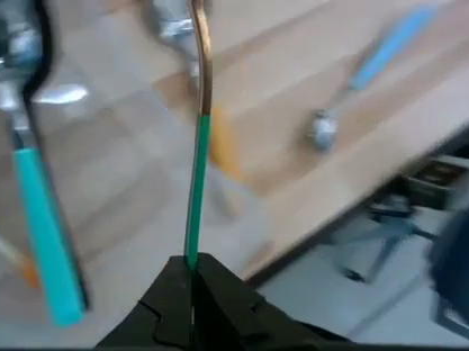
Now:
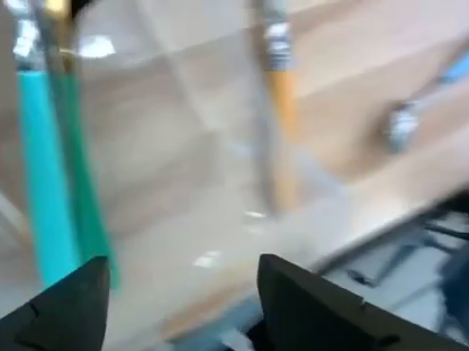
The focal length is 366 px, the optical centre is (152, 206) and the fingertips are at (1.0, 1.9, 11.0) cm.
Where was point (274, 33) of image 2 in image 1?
[197, 73]
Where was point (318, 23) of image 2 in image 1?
[243, 55]
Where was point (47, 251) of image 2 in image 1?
[51, 283]
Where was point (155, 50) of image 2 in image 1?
[99, 101]
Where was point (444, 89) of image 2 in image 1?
[354, 95]
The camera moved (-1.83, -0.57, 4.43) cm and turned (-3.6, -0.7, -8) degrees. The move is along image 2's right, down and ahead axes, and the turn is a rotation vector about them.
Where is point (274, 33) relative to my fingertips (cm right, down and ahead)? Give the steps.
In image 1: (197, 73)
Lens distortion: small
Without the rotation = (197, 73) rotated by (3.6, 0.7, 8) degrees = (223, 54)
Parallax in x = 223 - 274 = -51 px
Pixels from centre = 223 - 152 = 71 px
Depth = (focal length · move right - pixels from centre · move ahead) / parallax = (366 · (-1.83) - 71 · 4.43) / (-51) = (-669.78 - 314.53) / (-51) = -984.31 / (-51) = 19.3 cm
Right of the camera = (x - centre x) · depth / focal length = (274 - 152) · 19.3 / 366 = 6.4 cm
Down from the camera = (y - centre y) · depth / focal length = (33 - 206) · 19.3 / 366 = -9.1 cm
Offset = (right, down, depth) - fingertips = (6.4, -9.1, 19.3) - (1.0, 1.9, 11.0) = (5.4, -11.0, 8.3) cm
If I closed now, would that point be between the fingertips? no
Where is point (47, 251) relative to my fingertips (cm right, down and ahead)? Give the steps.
In image 1: (51, 283)
Lens distortion: small
Without the rotation = (51, 283) rotated by (3.6, 0.7, 8) degrees = (49, 245)
Parallax in y = 245 - 251 = -6 px, too small to triangulate
Depth by eye ≈ 16.9 cm
Right of the camera = (x - centre x) · depth / focal length = (47 - 152) · 16.9 / 366 = -4.8 cm
Down from the camera = (y - centre y) · depth / focal length = (251 - 206) · 16.9 / 366 = 2.1 cm
Offset = (right, down, depth) - fingertips = (-4.8, 2.1, 16.9) - (1.0, 1.9, 11.0) = (-5.8, 0.2, 5.9) cm
If I closed now, would that point be between the fingertips? no
